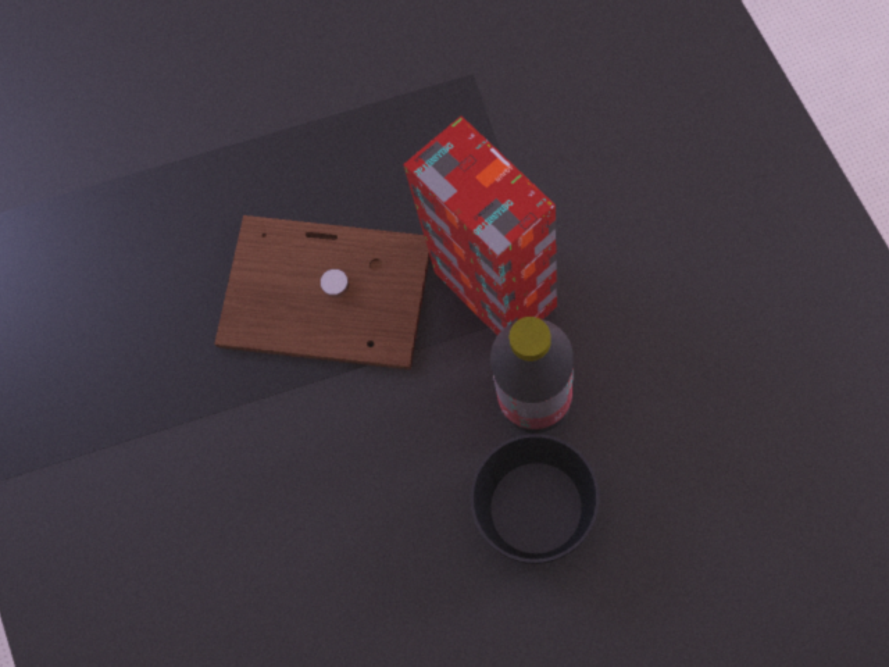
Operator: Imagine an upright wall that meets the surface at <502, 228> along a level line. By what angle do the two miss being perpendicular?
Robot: 0 deg
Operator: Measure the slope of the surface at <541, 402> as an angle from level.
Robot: 89 deg
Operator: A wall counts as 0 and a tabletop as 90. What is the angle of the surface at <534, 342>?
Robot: 90 deg
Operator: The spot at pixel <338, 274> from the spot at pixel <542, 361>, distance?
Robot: 25 cm
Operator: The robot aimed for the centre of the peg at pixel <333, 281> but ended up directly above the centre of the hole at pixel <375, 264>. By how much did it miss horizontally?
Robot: 4 cm
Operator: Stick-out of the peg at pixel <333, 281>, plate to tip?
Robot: 1 cm
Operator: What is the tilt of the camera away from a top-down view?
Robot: 19 deg
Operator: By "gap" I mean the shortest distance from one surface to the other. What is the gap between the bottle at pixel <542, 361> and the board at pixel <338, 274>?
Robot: 8 cm
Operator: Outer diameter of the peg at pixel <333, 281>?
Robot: 2 cm
